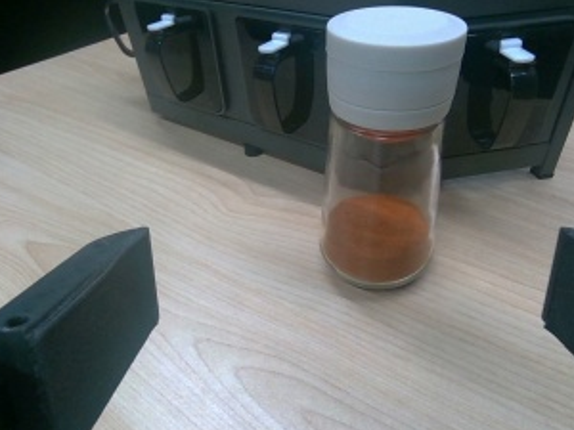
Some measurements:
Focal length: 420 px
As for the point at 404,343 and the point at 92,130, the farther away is the point at 92,130.
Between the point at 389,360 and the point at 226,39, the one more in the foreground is the point at 389,360.
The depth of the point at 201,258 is 11.3 in.
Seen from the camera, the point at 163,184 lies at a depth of 14.2 in.
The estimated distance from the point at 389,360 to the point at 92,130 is 15.0 in.
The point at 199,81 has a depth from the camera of 14.6 in.
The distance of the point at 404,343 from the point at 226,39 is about 10.2 in.
